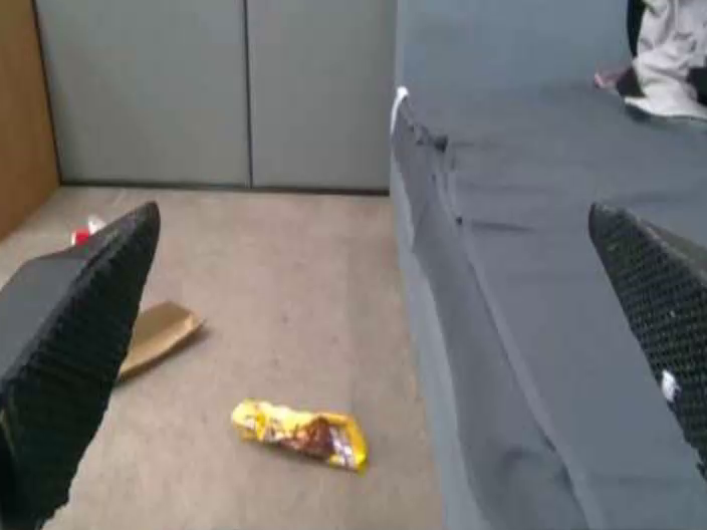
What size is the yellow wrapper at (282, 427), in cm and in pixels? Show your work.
True size ≈ 20.3 cm
Opposite edges: (231, 417), (367, 446)
Size in pixels = √((367 − 231)² + (446 − 417)²) = 139 px
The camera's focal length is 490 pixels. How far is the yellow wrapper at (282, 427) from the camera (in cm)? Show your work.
Depth = focal length × true size / size in pixels = 490 × 20.3 / 139 = 71.6 cm
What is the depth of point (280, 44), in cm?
136.7
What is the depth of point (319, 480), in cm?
67.6
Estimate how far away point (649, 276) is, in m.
0.098
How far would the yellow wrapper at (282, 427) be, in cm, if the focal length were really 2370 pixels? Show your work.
Depth = focal length × true size / size in pixels = 2370 × 20.3 / 139 = 346.1 cm
